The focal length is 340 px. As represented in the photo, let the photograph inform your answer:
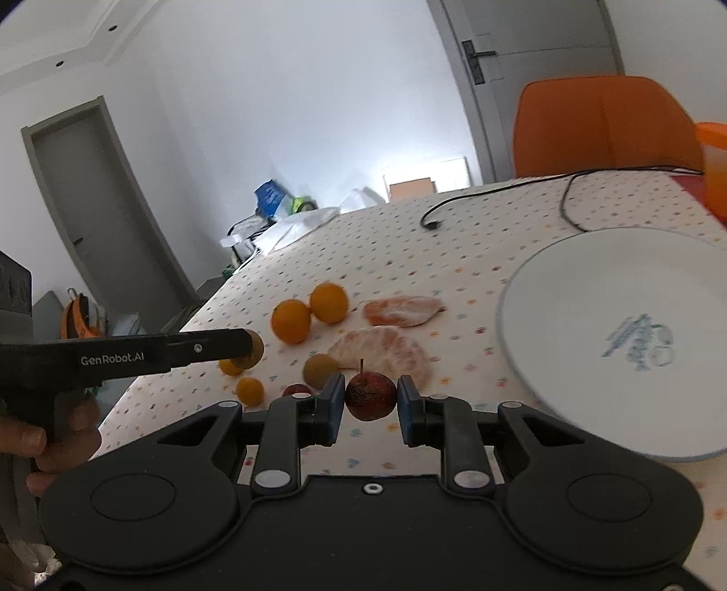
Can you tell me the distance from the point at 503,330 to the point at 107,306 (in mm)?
2663

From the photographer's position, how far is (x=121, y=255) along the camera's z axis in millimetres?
2052

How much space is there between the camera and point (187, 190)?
7.177 ft

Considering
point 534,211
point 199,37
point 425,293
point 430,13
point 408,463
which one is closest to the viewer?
point 408,463

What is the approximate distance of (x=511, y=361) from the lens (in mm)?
161

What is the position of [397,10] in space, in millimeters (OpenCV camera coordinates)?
(117, -1419, 1202)

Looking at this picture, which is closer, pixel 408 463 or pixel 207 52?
pixel 408 463

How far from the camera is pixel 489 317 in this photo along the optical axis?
255mm

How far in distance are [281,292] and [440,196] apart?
0.997 ft

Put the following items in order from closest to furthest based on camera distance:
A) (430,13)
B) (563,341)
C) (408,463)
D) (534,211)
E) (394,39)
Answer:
(408,463)
(563,341)
(534,211)
(430,13)
(394,39)

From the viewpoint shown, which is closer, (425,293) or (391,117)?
(425,293)

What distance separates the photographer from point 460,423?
0.080 m

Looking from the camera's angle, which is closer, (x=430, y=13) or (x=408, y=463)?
(x=408, y=463)

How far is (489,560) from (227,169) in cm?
239.4

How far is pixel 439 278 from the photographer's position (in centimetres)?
32.3

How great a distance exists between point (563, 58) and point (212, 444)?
1.823 meters

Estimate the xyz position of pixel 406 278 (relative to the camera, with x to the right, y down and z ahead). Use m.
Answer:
(0.034, -0.022, 0.346)

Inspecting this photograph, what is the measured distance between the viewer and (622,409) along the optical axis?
0.141m

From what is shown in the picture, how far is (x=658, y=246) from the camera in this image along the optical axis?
19.7cm

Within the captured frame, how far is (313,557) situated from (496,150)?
1.783 metres

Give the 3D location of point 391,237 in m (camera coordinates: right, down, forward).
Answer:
(0.025, -0.086, 0.457)

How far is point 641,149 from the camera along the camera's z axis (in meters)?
0.505

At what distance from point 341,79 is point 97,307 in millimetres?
1744
